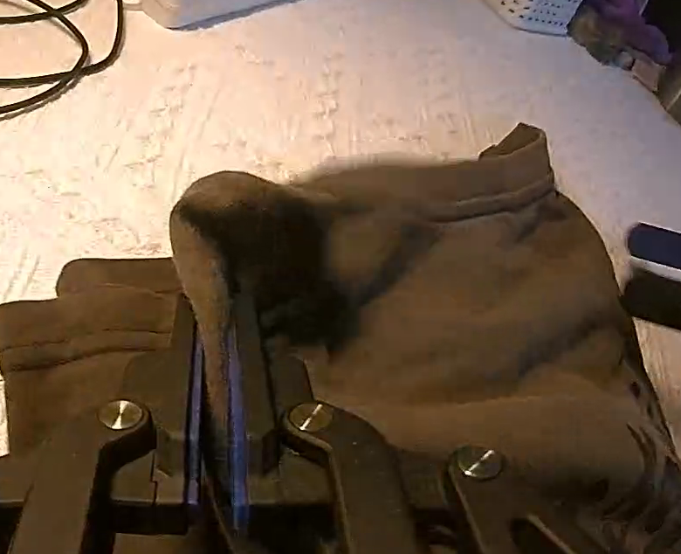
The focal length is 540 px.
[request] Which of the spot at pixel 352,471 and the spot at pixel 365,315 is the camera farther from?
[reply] The spot at pixel 365,315 is further away.
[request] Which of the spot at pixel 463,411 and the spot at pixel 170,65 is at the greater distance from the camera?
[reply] The farther one is the spot at pixel 170,65.
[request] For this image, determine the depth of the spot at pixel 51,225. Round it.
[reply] The depth is 17cm.
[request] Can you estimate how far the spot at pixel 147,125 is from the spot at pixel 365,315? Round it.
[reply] ~12cm
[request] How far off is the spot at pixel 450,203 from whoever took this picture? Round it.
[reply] The depth is 22cm.
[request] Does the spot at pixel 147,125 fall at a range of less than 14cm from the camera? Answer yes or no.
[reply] No
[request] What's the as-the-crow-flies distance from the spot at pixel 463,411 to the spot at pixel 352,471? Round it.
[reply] Around 10cm.
